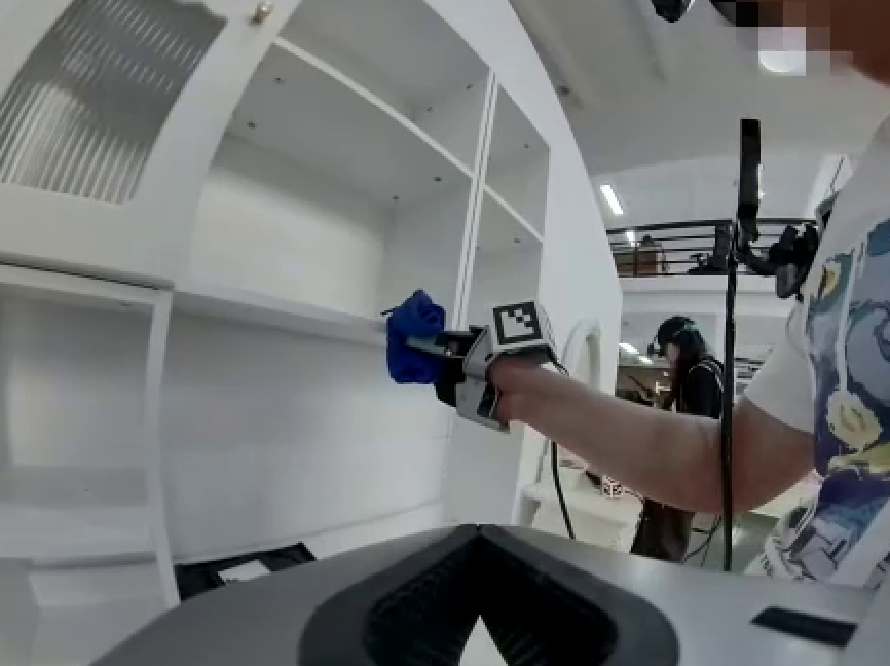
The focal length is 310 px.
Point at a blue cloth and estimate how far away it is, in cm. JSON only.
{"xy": [418, 317], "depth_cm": 39.5}
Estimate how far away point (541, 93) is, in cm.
128.4
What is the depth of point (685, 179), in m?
3.948
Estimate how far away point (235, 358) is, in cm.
44.1
